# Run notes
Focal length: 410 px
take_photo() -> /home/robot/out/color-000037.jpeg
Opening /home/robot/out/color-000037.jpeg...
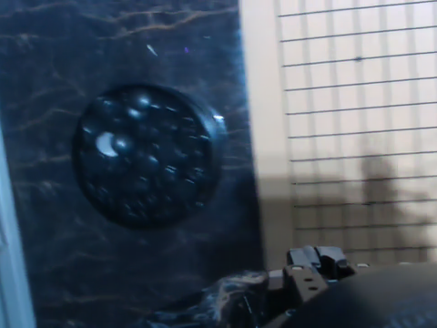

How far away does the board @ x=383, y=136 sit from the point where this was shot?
15.0 inches
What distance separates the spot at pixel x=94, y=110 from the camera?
14.5 inches
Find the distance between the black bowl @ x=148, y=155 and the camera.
14.8 inches
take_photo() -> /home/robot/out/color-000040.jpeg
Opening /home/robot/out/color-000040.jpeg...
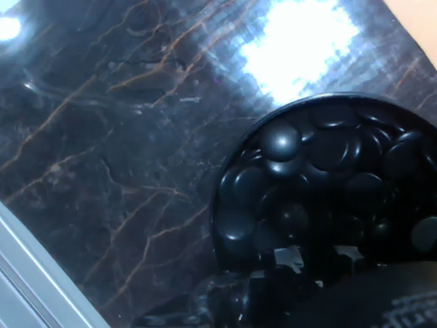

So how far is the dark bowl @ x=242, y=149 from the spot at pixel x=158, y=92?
3.2 inches
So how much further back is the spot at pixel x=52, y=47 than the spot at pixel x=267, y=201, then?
2.3 inches
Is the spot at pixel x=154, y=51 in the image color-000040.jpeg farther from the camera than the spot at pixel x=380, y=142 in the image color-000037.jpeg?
no
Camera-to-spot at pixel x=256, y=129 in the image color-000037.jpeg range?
15.7 inches
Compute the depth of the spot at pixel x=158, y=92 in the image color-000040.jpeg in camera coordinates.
10.1 inches
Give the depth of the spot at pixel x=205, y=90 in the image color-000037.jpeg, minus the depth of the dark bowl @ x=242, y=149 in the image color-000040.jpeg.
7.9 inches
